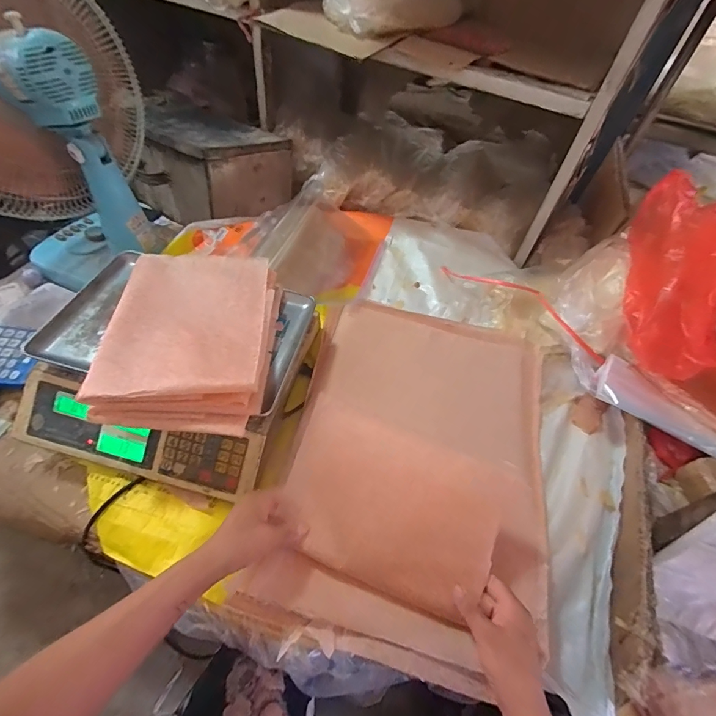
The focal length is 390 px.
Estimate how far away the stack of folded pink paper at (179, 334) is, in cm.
52.6
